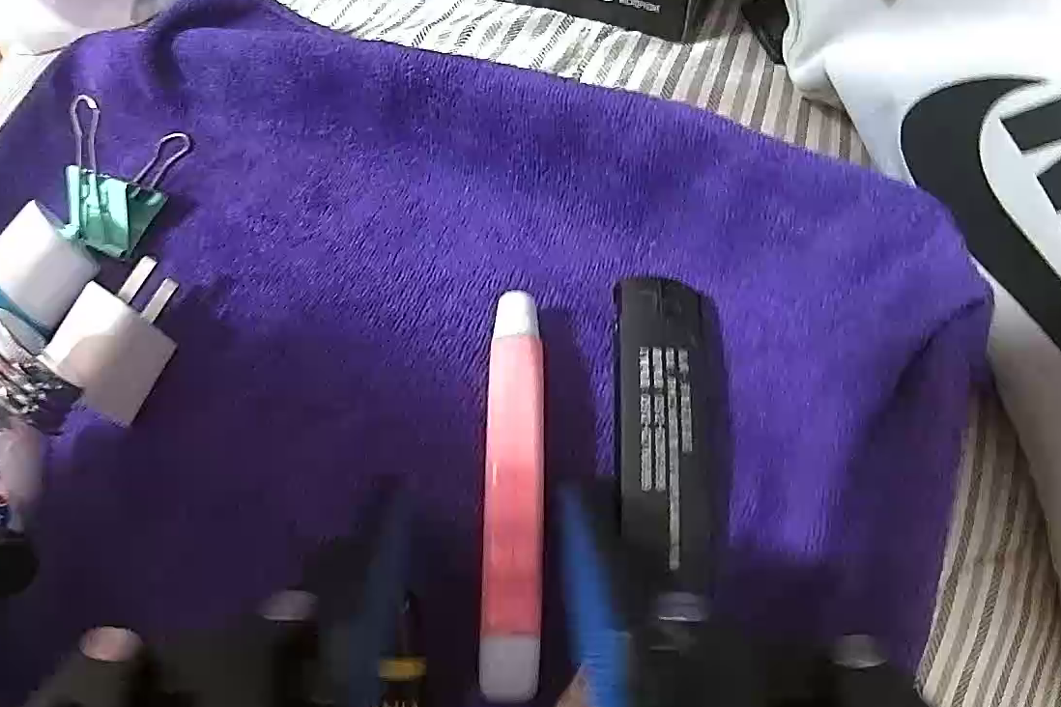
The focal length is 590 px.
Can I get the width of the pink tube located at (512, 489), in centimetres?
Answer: 1.3 centimetres.
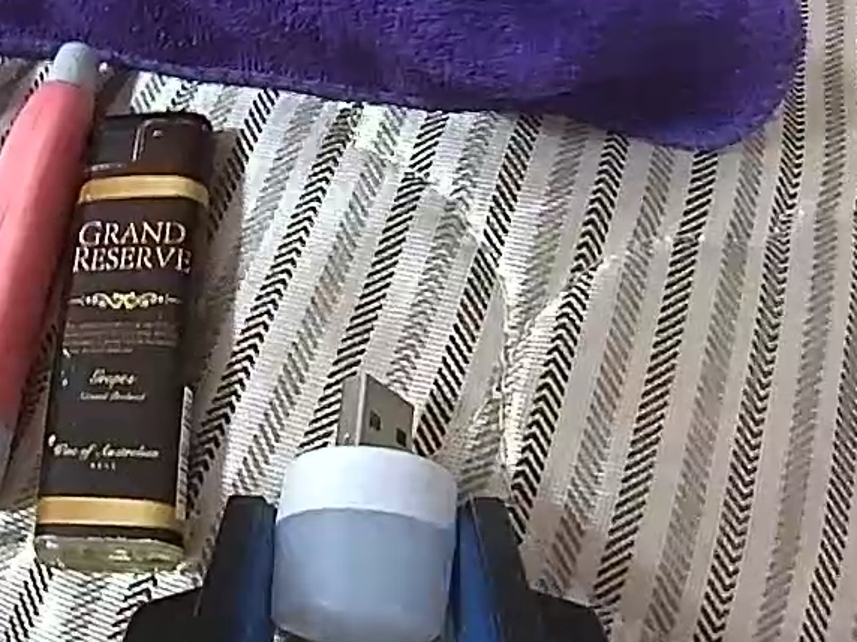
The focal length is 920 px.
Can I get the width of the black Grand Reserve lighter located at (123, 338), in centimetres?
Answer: 2.3 centimetres.
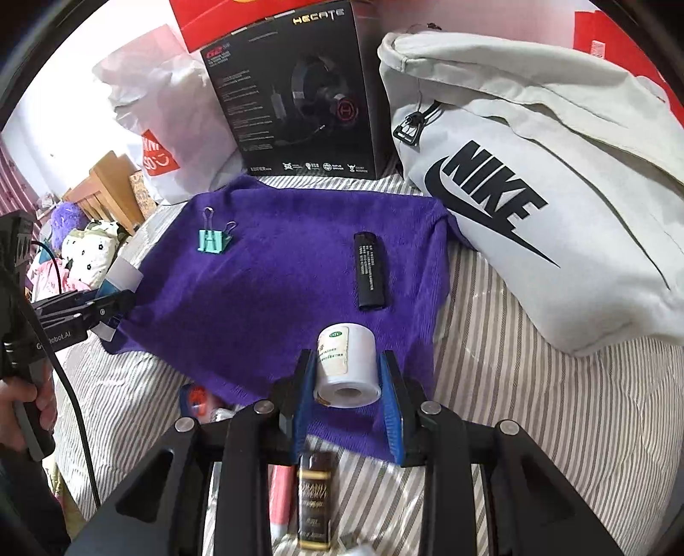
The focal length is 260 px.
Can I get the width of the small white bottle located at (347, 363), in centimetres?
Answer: 2.5 centimetres.
